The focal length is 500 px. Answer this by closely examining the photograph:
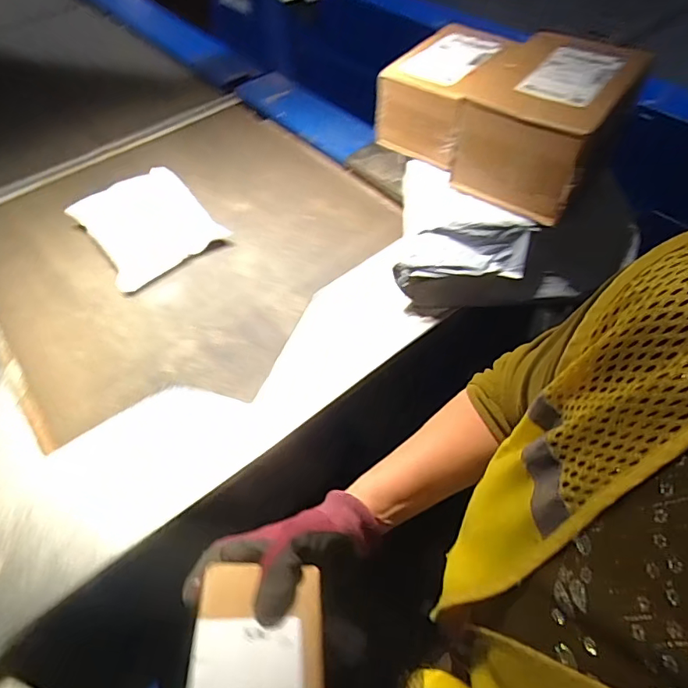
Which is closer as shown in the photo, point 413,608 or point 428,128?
point 428,128

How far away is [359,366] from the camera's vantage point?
0.648 meters

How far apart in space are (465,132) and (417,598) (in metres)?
1.094

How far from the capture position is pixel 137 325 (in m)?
0.722

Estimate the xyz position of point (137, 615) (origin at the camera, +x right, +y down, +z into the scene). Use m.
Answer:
(-0.220, 0.289, 0.534)

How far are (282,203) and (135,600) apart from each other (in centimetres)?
63.0

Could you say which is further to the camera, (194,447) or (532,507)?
(194,447)

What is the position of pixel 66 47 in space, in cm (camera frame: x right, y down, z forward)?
(-70.2, -75.1, 126.5)

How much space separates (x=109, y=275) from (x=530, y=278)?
24.32 inches

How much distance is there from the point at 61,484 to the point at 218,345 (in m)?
0.251

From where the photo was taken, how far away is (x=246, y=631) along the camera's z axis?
1.136 ft

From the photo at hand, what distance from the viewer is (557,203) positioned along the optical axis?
1.764 feet

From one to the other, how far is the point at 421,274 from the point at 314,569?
1.170 feet

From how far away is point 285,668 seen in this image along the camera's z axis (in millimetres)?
335

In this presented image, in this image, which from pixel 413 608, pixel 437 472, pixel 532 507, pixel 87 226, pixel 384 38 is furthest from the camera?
pixel 384 38

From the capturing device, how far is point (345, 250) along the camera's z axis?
78.5cm

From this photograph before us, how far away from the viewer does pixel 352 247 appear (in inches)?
31.04

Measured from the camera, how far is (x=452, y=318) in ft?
2.165

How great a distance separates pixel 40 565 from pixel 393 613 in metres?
0.930

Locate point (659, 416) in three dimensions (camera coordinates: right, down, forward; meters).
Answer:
(0.148, 0.034, 0.235)

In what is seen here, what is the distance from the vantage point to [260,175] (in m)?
0.928

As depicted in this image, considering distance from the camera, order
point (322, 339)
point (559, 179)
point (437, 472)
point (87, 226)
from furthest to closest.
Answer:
point (87, 226)
point (322, 339)
point (559, 179)
point (437, 472)

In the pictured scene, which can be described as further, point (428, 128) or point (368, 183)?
point (368, 183)
